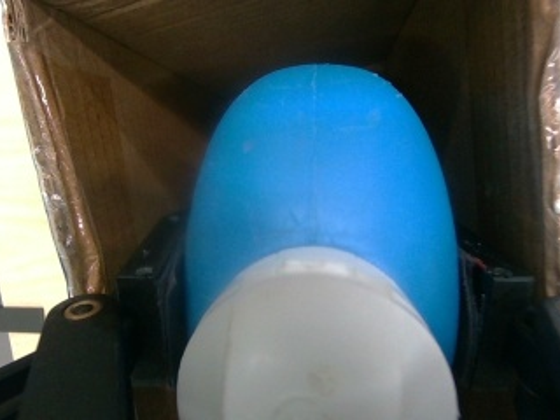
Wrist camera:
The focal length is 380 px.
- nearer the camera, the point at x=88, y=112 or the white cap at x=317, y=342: the white cap at x=317, y=342
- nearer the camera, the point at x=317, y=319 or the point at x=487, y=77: the point at x=317, y=319
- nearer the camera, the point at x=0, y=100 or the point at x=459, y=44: the point at x=459, y=44
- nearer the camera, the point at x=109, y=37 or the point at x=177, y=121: the point at x=109, y=37
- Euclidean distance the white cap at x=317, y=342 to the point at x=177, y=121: 10 cm
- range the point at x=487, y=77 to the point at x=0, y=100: 33 cm
